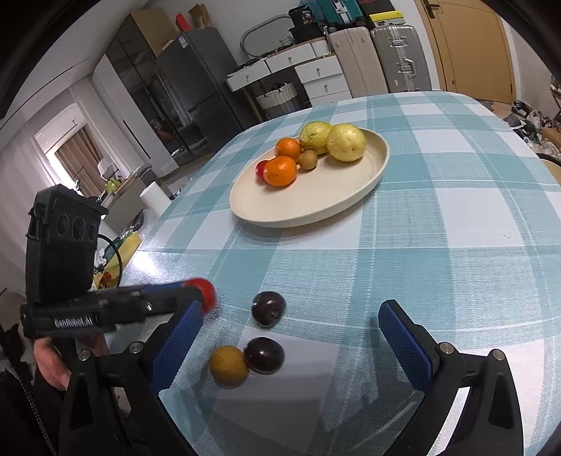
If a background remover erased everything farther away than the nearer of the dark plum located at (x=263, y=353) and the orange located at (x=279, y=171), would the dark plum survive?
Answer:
yes
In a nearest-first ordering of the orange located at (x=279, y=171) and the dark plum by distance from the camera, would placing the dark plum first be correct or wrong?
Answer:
correct
